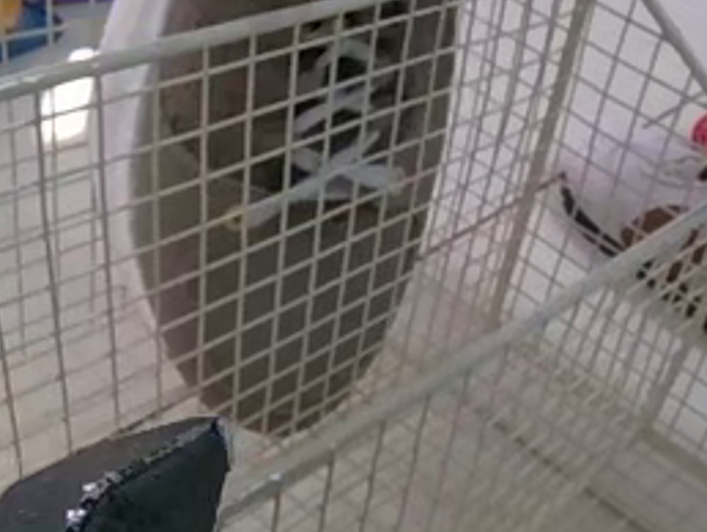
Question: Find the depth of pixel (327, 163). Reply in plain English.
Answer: The picture puts pixel (327, 163) at a depth of 29 centimetres.

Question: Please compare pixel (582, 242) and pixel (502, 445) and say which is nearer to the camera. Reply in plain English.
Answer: Of pixel (582, 242) and pixel (502, 445), nearest the camera position is pixel (502, 445).

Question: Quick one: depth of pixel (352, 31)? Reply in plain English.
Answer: Pixel (352, 31) appears at a camera distance of 27 centimetres.

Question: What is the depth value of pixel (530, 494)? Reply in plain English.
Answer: The picture puts pixel (530, 494) at a depth of 38 centimetres.

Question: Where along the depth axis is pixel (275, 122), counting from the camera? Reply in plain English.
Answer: From the viewpoint of this photo, pixel (275, 122) is 27 centimetres away.

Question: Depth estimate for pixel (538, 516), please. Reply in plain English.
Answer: From the viewpoint of this photo, pixel (538, 516) is 38 centimetres away.

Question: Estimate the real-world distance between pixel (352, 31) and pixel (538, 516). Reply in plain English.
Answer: The direct distance between pixel (352, 31) and pixel (538, 516) works out to 19 centimetres.

